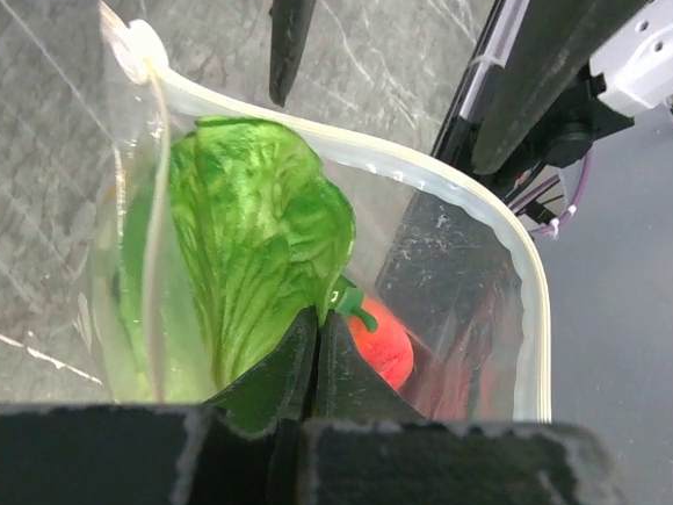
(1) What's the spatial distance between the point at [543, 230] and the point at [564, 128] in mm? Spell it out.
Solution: One hundred fifty-two millimetres.
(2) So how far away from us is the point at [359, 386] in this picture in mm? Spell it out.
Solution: Eighty-nine millimetres.
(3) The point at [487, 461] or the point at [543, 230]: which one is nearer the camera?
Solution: The point at [487, 461].
